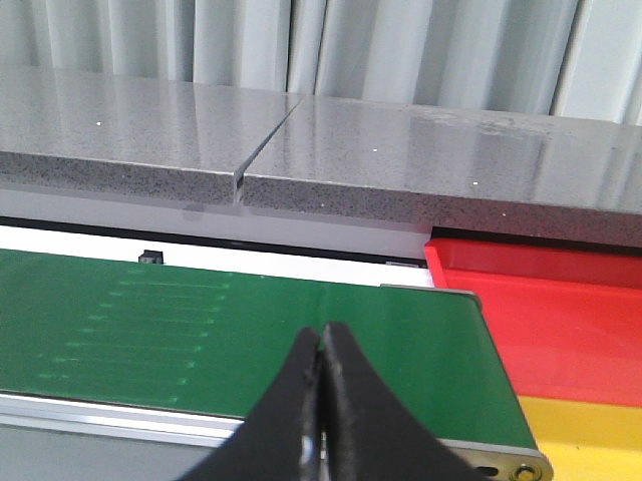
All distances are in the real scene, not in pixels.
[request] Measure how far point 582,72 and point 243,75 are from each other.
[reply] approximately 77.7cm
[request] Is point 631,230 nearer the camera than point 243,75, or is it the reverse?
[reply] point 631,230
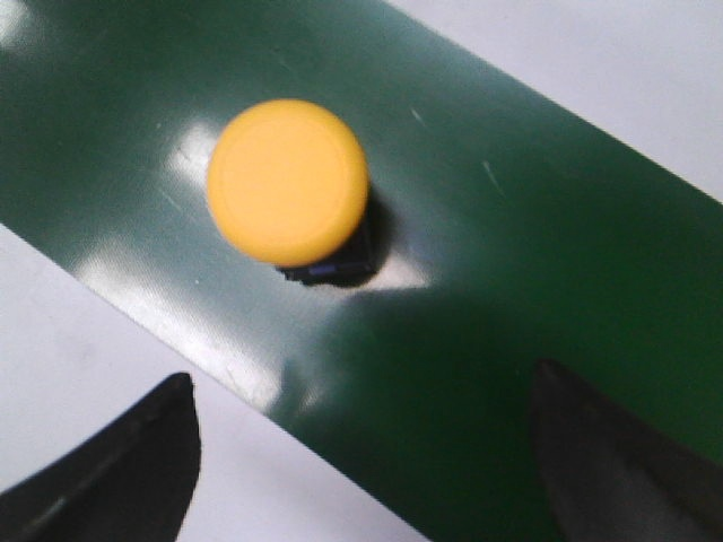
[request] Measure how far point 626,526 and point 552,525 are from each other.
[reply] approximately 12.3cm
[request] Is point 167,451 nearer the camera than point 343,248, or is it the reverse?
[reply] point 167,451
